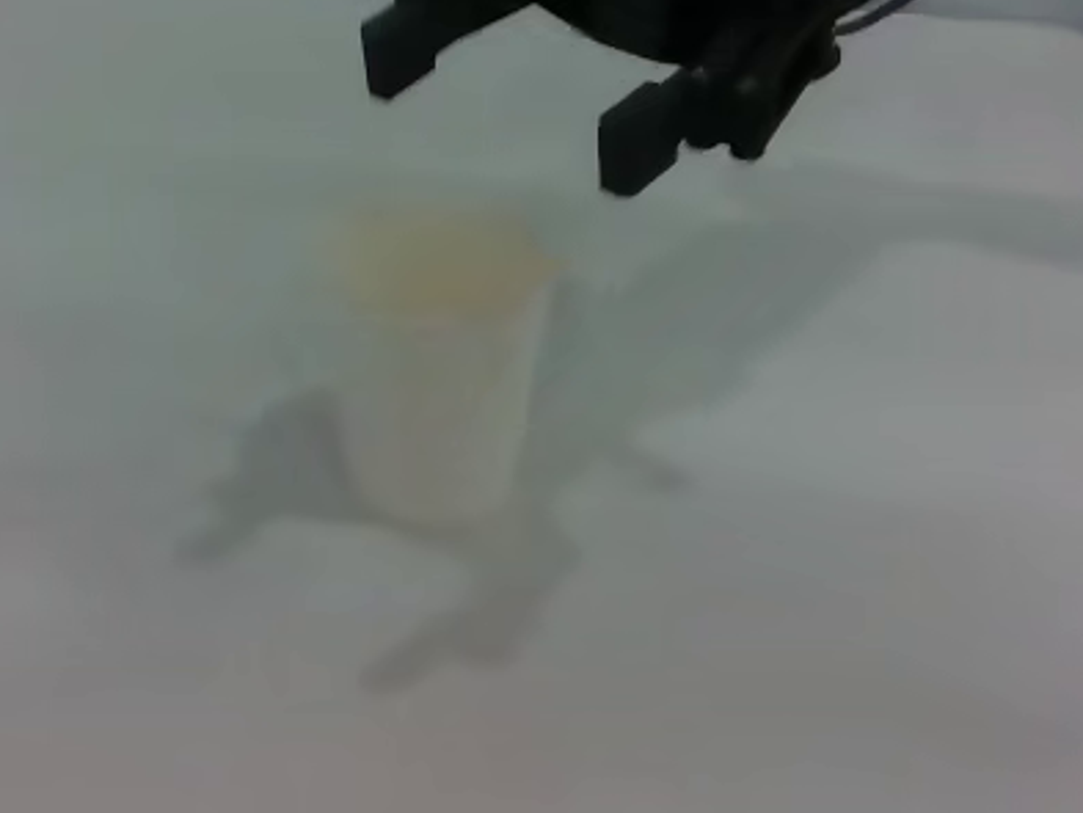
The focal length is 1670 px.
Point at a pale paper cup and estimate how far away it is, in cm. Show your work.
Location: (434, 373)
Opposite edges: (447, 208), (447, 527)
Size in pixels = 527 - 208 = 319 px
Physical size ~ 9.6 cm
Distance = focal length * physical size / size in pixels = 1670 * 9.6 / 319 = 50.3 cm
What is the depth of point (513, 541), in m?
0.500
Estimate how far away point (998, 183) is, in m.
0.725
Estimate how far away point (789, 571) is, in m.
0.492
